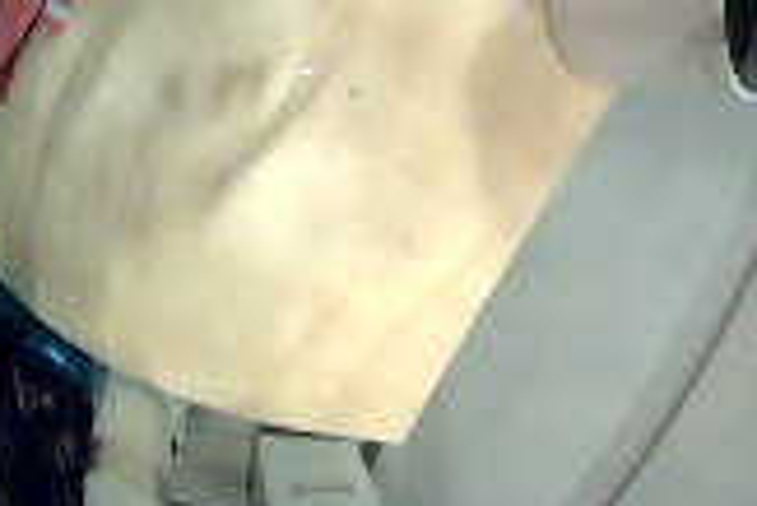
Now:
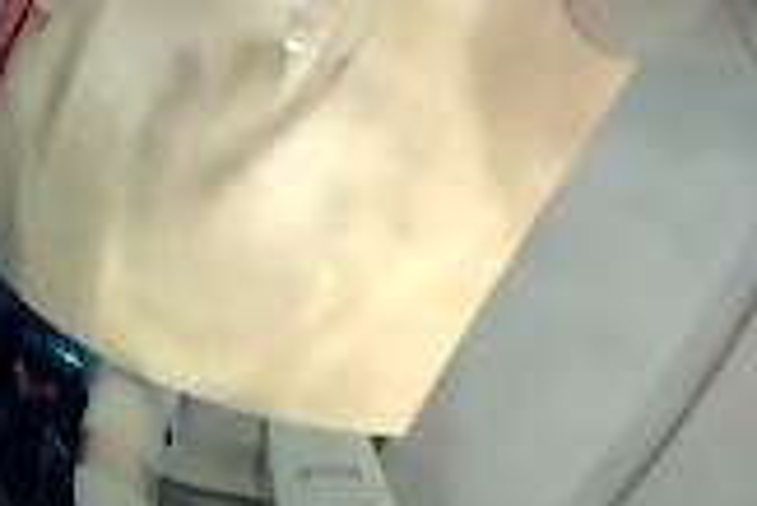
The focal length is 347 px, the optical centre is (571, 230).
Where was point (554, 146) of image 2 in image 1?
[542, 169]
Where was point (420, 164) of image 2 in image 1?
[421, 185]
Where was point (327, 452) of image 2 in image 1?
[320, 467]
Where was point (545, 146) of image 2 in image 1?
[534, 169]
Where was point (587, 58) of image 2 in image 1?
[571, 88]
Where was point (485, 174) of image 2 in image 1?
[480, 193]
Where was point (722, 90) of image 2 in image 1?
[698, 106]
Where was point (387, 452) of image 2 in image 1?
[382, 464]
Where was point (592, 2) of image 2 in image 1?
[575, 36]
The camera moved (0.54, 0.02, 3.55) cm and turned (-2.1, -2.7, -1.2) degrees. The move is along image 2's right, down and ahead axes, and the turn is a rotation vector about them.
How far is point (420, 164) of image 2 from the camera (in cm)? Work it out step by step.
Match in image 1: (421, 185)
Lens distortion: too large to triangulate
Depth by eye ≈ 30.2 cm
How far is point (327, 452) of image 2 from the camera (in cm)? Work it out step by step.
Match in image 1: (320, 467)
Lens distortion: too large to triangulate
Depth by eye ≈ 86.2 cm
